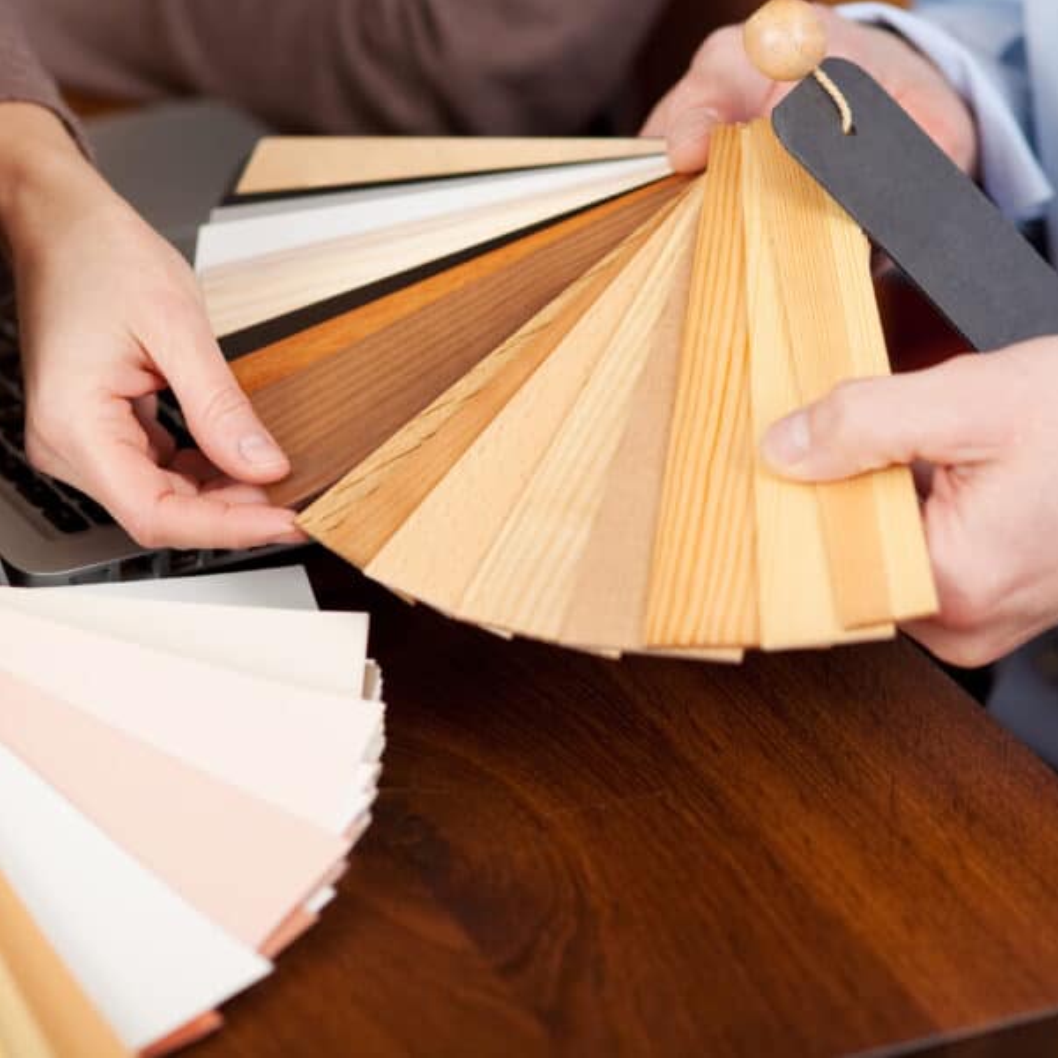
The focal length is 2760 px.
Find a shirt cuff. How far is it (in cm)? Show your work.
Pixel: (984, 103)
Edges: (875, 0), (1046, 207)
Size in the image = sqrt((1046 - 875)^2 + (207 - 0)^2) = 268 px
True size: about 11.5 cm
Depth = focal length * true size / size in the image = 2760 * 11.5 / 268 = 118.4 cm
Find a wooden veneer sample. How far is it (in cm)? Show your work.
Pixel: (780, 394)
Edges: (762, 127), (817, 642)
Size in the image = sqrt((817 - 762)^2 + (642 - 127)^2) = 518 px
True size: about 15.9 cm
Depth = focal length * true size / size in the image = 2760 * 15.9 / 518 = 84.7 cm
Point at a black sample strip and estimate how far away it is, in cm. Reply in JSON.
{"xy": [940, 231], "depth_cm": 90.5}
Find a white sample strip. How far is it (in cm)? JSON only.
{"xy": [161, 642], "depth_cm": 89.1}
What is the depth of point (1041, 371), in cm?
87.9
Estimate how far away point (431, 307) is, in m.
0.940
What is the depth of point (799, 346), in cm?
87.0
